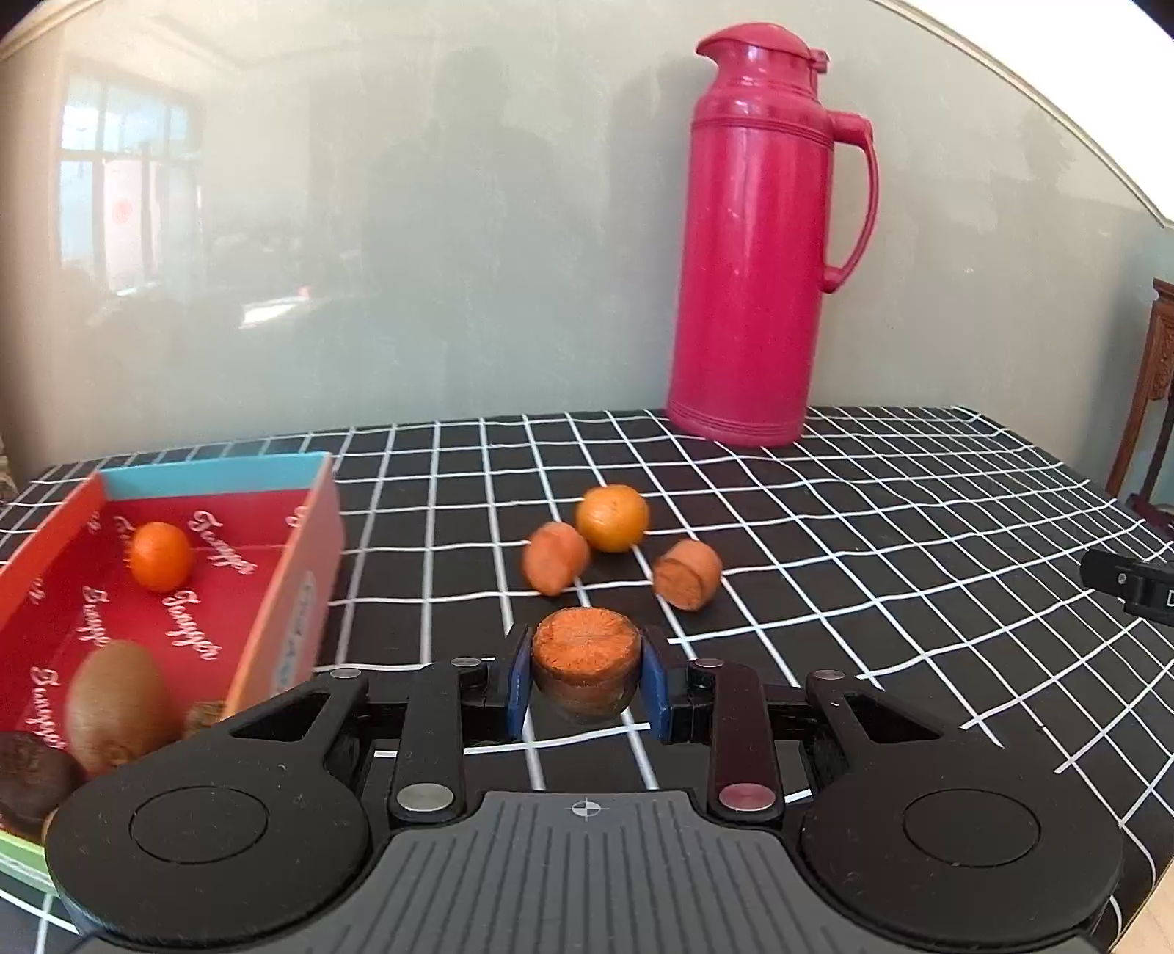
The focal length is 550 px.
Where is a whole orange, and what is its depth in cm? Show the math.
Position in the image: (609, 514)
Opposite edges: (576, 518), (649, 518)
Span in pixels = 649 - 576 = 73 px
Actual span: about 3.9 cm
Depth = focal length * actual span / span in pixels = 550 * 3.9 / 73 = 29.4 cm
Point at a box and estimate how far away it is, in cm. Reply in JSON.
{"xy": [238, 601], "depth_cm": 24.3}
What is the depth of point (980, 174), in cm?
49.4
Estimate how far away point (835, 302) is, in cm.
54.7
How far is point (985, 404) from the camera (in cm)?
66.8
